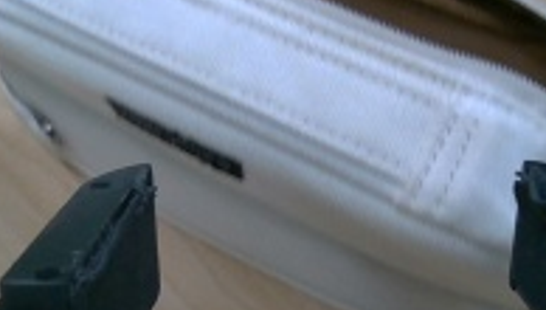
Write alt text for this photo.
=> A stitched fabric item with a small dark label lies between two dark gripper fingers.
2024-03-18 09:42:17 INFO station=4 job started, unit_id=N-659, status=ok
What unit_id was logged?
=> N-659
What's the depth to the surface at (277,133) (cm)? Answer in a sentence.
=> The picture puts the surface at (277,133) at a depth of 15.3 cm.
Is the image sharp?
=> No, it's blurry
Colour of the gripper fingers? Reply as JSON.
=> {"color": "black"}
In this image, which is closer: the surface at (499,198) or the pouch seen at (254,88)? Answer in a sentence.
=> Of the surface at (499,198) and the pouch seen at (254,88), nearest the camera position is the surface at (499,198).
